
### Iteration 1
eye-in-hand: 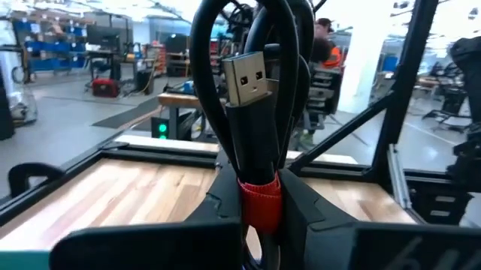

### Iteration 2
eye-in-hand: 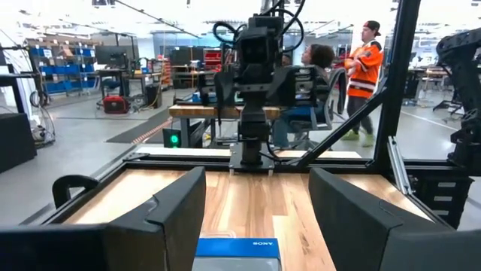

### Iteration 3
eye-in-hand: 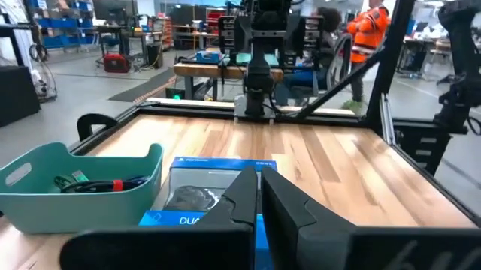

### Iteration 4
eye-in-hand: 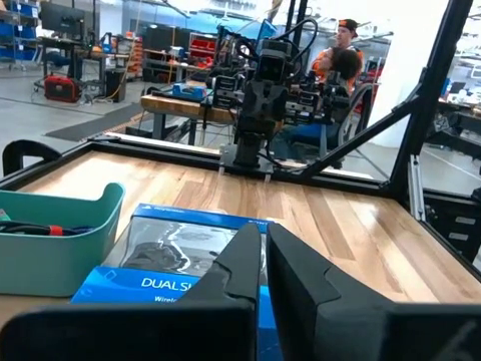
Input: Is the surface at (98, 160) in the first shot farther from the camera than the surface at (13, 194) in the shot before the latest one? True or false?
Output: true
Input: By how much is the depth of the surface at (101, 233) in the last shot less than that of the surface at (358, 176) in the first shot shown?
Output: 0.307 m
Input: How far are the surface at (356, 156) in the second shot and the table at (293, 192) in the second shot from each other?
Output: 0.306 m
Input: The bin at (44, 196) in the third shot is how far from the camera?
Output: 0.294 m
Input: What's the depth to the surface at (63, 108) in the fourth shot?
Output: 4.613 m
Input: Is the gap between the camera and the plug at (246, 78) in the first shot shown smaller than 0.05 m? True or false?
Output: false
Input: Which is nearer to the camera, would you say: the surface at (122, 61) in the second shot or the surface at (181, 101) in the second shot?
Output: the surface at (181, 101) in the second shot
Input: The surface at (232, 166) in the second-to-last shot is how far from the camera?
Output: 0.391 m
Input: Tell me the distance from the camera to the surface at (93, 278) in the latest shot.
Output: 0.265 m
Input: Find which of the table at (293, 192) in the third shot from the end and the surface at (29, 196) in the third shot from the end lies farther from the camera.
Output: the surface at (29, 196) in the third shot from the end
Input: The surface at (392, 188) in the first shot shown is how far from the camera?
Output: 0.580 m
